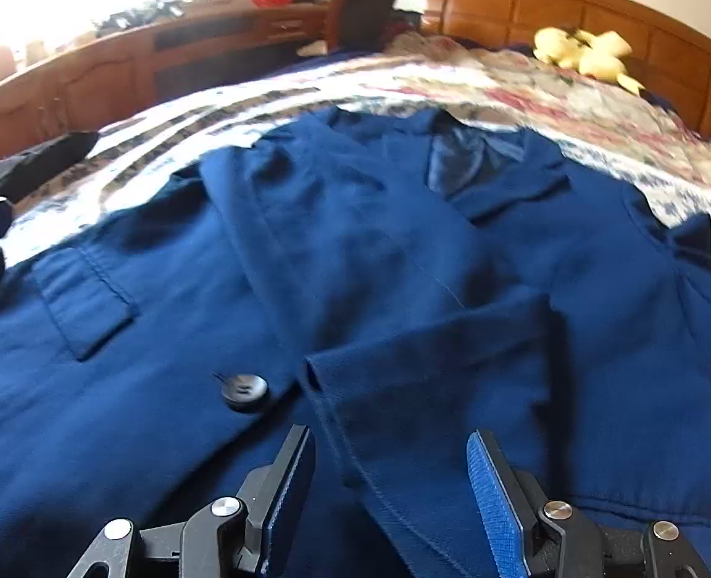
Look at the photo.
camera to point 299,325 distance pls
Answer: about 18.0 cm
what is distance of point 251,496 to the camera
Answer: about 7.7 cm
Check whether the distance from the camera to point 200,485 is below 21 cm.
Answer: yes
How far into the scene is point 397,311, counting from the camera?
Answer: about 19.2 cm
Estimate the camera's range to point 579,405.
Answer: about 14.3 cm
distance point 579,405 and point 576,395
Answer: about 0.6 cm
